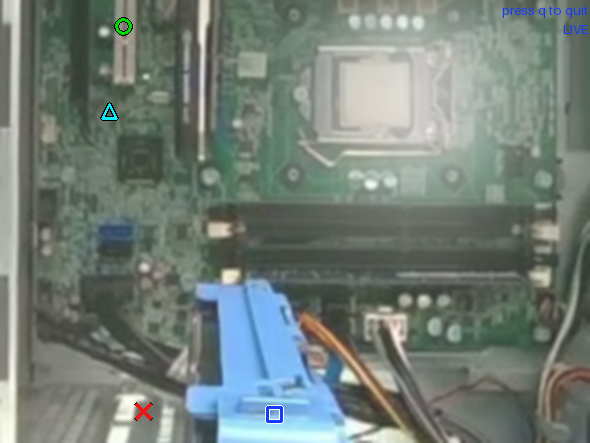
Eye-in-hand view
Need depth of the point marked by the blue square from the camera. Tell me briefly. Around 141 mm.
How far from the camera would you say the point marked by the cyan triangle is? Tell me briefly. Depth: 416 mm.
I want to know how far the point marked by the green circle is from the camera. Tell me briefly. Maybe 401 mm.
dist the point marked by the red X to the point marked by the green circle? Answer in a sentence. It's about 169 mm.
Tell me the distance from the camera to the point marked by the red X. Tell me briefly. Somewhere near 385 mm.
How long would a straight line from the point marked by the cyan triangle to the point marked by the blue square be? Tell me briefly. Somewhere around 299 mm.
